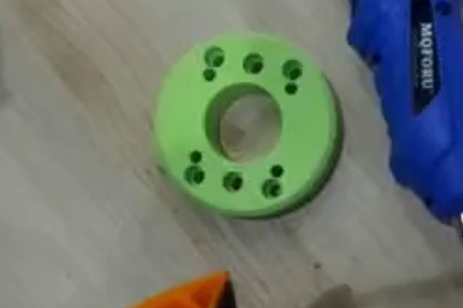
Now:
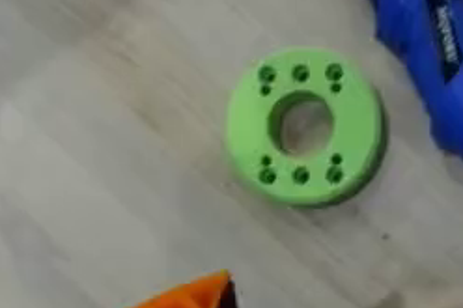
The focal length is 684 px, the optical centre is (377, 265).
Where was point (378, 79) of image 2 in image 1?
[340, 84]
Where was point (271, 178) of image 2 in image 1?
[199, 177]
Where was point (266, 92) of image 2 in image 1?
[209, 77]
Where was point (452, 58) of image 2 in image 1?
[428, 85]
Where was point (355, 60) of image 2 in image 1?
[318, 58]
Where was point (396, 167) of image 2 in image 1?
[342, 187]
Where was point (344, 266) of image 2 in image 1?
[266, 288]
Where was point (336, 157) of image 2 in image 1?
[277, 169]
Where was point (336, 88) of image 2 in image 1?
[292, 89]
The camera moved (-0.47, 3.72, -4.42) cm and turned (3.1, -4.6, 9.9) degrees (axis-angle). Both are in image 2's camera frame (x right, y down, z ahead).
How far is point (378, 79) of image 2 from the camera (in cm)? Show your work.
Same point in image 1: (340, 84)
Lens distortion: small
Without the rotation = (340, 84) rotated by (-3.1, 4.6, -9.9) degrees = (368, 128)
Disparity in y = 128 - 79 = 49 px
Pixels from centre = 128 - 265 = -137 px
Depth = (focal length * move down - pixels from centre * move ahead) / disparity = (684 * 3.72 - (-137) * (-4.42)) / 49 = (2544.48 - 605.54) / 49 = 1938.94 / 49 = 39.6 cm
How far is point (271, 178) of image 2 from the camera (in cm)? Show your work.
Same point in image 1: (199, 177)
Lens distortion: small
Without the rotation = (199, 177) rotated by (-3.1, 4.6, -9.9) degrees = (248, 242)
Disparity in y = 242 - 178 = 64 px
Pixels from centre = 242 - 265 = -23 px
Depth = (focal length * move down - pixels from centre * move ahead) / disparity = (684 * 3.72 - (-23) * (-4.42)) / 64 = (2544.48 - 101.66) / 64 = 2442.82 / 64 = 38.2 cm
